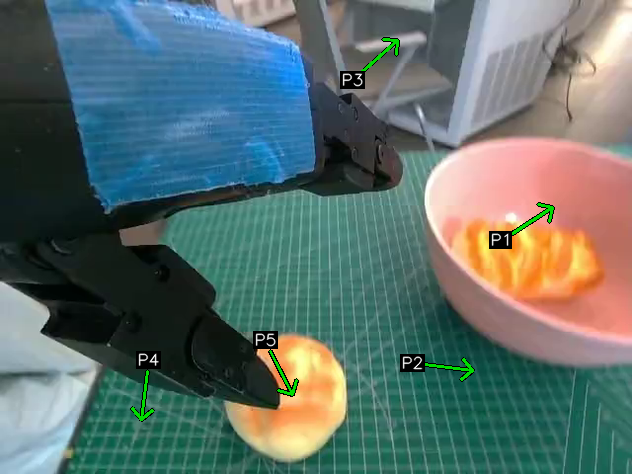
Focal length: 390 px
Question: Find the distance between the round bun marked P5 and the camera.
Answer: Approximately 20.9 cm

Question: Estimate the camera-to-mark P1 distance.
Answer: Approximately 34.4 cm

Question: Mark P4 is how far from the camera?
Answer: Approximately 27.1 cm

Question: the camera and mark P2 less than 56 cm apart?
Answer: Yes

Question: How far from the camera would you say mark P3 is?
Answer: Approximately 112.4 cm

